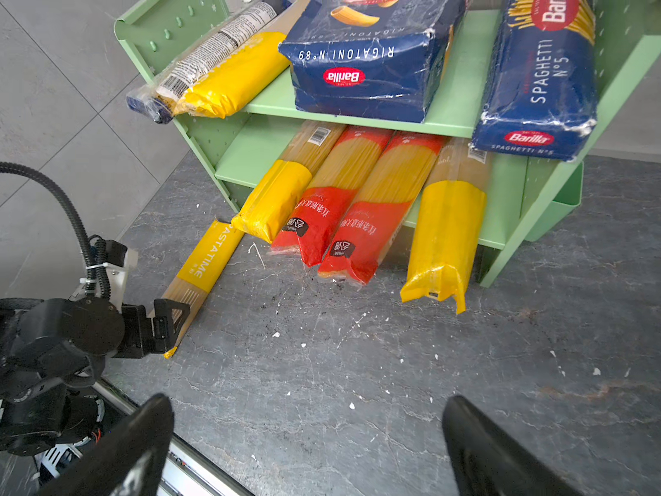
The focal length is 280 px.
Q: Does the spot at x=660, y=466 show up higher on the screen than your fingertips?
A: no
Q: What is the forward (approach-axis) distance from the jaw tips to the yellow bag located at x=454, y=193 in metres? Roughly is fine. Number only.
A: 0.28
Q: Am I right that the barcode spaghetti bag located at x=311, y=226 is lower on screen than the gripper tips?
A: no
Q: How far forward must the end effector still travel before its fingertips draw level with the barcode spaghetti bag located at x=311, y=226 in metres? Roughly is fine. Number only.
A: 0.28
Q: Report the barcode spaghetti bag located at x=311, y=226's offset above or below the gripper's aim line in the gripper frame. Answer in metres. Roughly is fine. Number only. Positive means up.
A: -0.05
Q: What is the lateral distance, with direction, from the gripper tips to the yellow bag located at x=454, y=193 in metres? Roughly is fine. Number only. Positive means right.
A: 0.18
